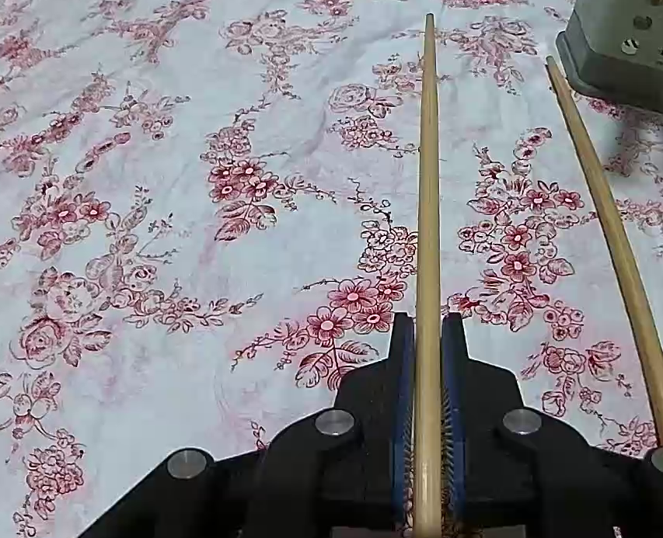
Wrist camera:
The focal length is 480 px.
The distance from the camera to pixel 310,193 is 16 cm.
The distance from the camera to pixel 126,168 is 17 cm.
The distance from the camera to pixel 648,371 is 12 cm.
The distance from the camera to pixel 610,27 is 17 cm.
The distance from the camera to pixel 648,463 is 6 cm.
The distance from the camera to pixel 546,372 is 13 cm.
